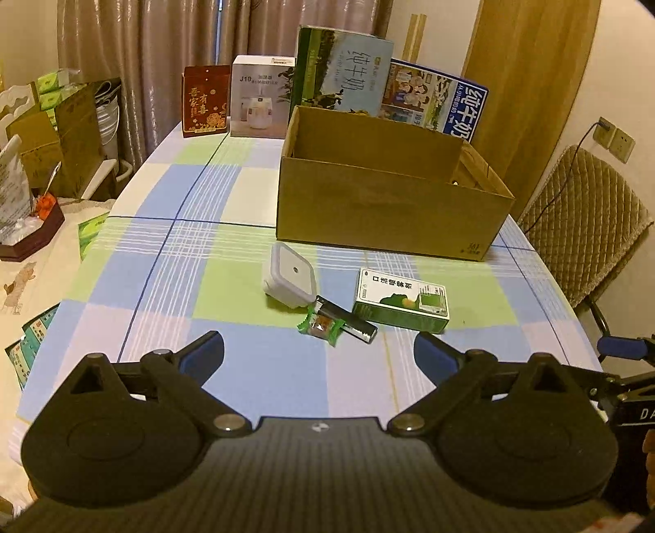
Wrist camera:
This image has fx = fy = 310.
| pixel (353,374) depth (from camera) | 29.7 cm |
| Distance (pixel (437,160), pixel (534,322)) | 35.2 cm |
| distance from camera to pixel (195,90) | 55.4 cm |
| estimated depth of pixel (405,354) | 32.3 cm |
| pixel (534,322) depth estimate | 38.0 cm |
